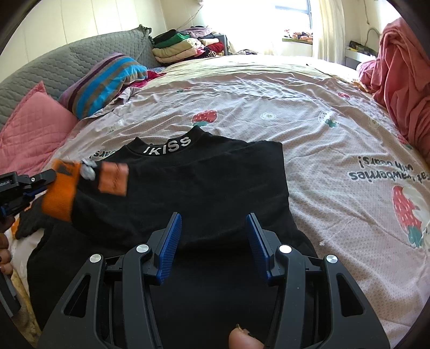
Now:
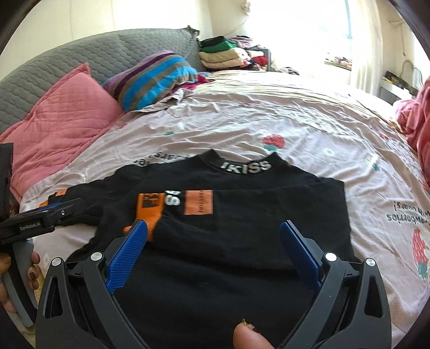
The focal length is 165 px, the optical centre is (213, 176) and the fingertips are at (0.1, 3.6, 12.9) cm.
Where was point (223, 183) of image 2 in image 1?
[142, 167]
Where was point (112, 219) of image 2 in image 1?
[56, 217]
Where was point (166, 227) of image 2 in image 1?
[78, 204]
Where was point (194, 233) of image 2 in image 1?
[105, 215]
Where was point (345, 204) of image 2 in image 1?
[282, 166]
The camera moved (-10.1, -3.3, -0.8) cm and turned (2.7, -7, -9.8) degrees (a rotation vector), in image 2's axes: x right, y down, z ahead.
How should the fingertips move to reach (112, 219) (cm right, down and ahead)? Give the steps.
In image 1: (56, 217)
Lens distortion: too large to triangulate
Depth ≈ 22.3 cm
Right of the camera ≈ -16.2 cm
Down from the camera ≈ 6.9 cm
Offset = (right, down, depth) - fingertips = (-16.2, 6.9, 22.3) - (0.1, 3.6, 12.9) = (-16.3, 3.3, 9.4) cm
Would the fingertips close on that exact spot? no
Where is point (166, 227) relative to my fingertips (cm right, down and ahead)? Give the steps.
In image 1: (78, 204)
Lens distortion: too large to triangulate
Depth ≈ 20.2 cm
Right of the camera ≈ -6.1 cm
Down from the camera ≈ 6.6 cm
Offset = (right, down, depth) - fingertips = (-6.1, 6.6, 20.2) - (0.1, 3.6, 12.9) = (-6.2, 3.0, 7.3) cm
Would the fingertips close on that exact spot? no
